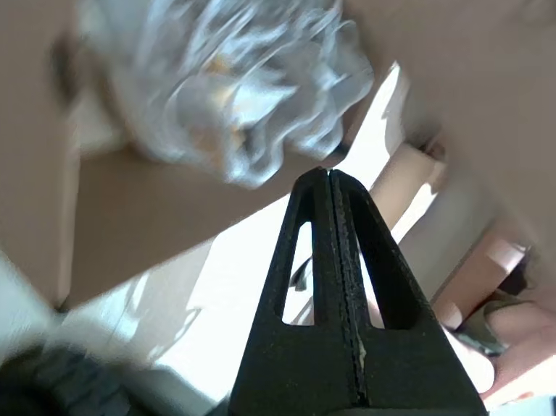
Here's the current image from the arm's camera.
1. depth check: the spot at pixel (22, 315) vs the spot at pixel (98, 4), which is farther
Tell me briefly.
The spot at pixel (22, 315), I'd say.
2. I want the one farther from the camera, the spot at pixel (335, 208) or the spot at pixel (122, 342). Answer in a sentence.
The spot at pixel (122, 342) is deeper.
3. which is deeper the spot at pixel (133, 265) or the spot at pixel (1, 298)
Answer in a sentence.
The spot at pixel (1, 298) is the farther one.
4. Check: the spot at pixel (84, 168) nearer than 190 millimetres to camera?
Nope
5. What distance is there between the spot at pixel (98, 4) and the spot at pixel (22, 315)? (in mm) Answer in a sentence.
It's about 282 millimetres.
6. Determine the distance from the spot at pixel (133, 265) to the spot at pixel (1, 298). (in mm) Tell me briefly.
Just about 150 millimetres.
